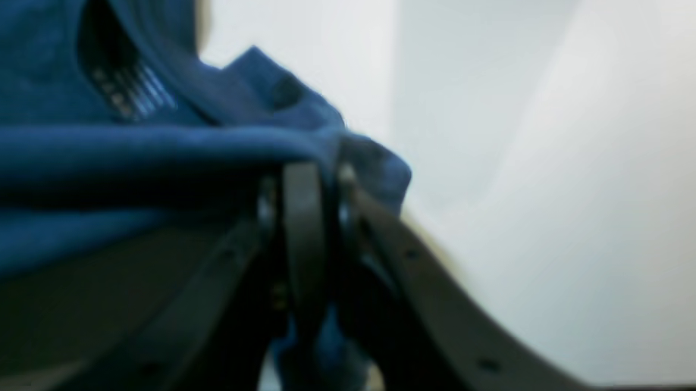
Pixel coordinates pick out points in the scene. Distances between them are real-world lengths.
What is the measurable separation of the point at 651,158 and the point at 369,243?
25.0 cm

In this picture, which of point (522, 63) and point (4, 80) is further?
point (522, 63)

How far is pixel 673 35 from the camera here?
0.914 ft

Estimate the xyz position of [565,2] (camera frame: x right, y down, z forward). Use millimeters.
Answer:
(127, -113, 259)

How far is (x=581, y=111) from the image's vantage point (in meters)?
0.253

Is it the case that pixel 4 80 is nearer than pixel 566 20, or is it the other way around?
pixel 4 80

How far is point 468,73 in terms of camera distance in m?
0.237

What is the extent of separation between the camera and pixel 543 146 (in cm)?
24.4

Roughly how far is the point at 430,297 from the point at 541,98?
0.213 metres

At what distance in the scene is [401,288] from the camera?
74 mm

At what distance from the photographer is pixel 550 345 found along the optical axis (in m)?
0.233

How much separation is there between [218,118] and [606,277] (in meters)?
0.231

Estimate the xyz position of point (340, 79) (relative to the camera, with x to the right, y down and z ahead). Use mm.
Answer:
(-4, -59, 216)

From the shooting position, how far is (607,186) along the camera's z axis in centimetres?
25.2

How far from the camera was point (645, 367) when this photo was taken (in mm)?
247

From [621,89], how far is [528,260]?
4.77 inches

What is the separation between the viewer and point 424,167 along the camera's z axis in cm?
22.5

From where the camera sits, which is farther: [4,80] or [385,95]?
[385,95]

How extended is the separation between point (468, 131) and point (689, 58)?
165 mm

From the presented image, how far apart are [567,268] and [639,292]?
0.051 meters

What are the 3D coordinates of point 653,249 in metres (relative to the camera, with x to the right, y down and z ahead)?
(0.182, 0.033, 0.257)
